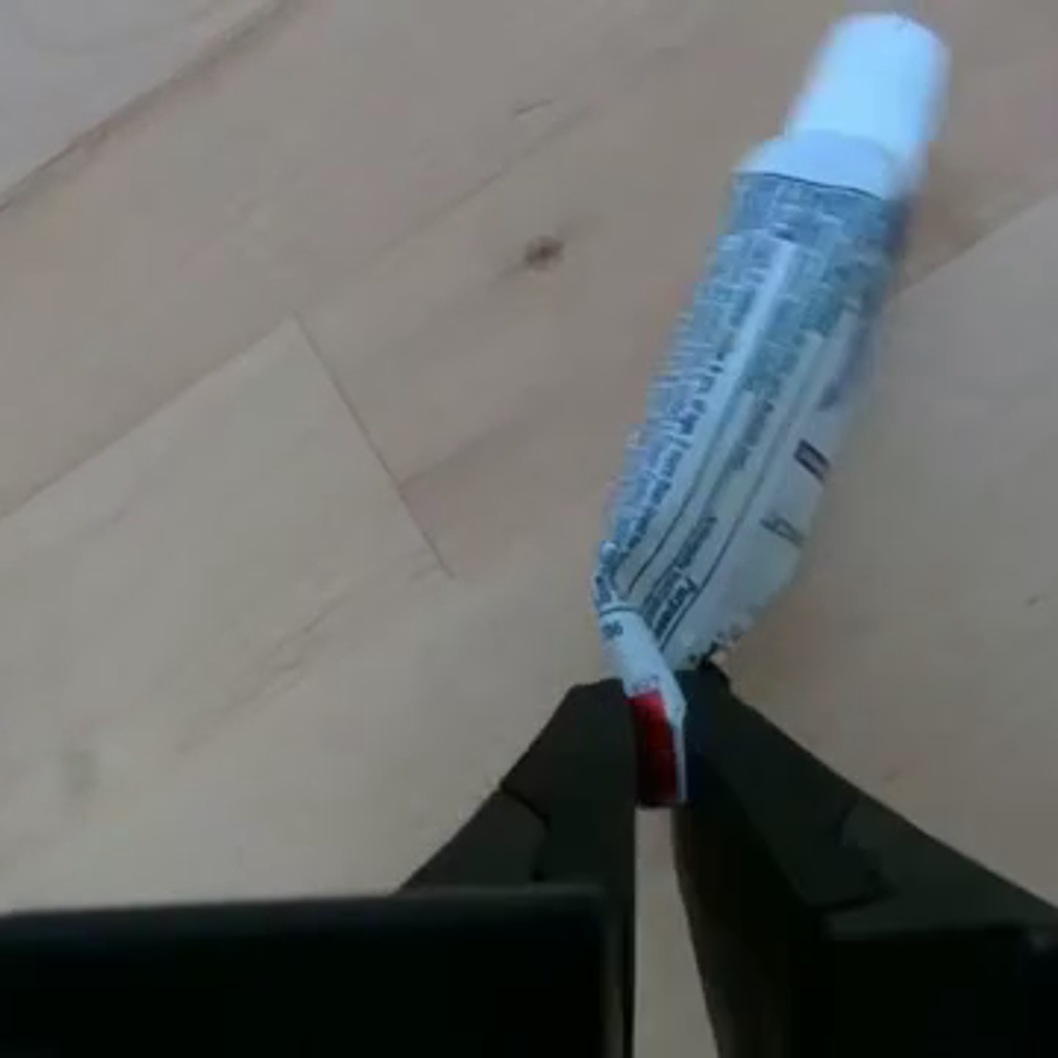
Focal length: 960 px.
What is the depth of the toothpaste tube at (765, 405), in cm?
11.2
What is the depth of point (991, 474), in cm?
12.3
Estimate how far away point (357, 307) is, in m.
0.14
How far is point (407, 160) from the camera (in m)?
0.14
